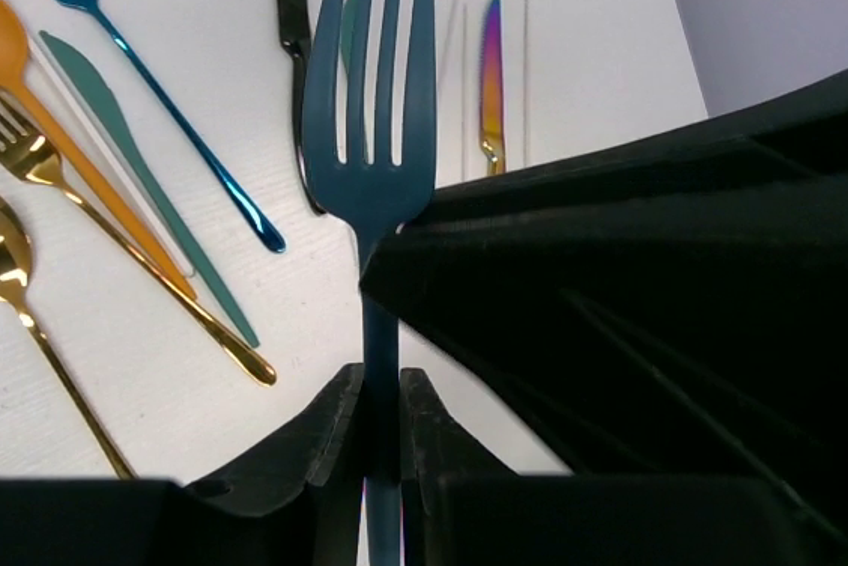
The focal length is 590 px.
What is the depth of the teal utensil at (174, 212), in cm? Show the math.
Physical span ≈ 17.3 cm
Edge pixels: (58, 37), (252, 328)
Apparent span = sqrt((252 - 58)^2 + (328 - 37)^2) = 350 px
Distance from the camera = focal length * physical span / apparent span = 590 * 17.3 / 350 = 29.2 cm
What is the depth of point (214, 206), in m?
0.323
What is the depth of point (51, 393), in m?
0.283
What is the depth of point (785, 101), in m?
0.094
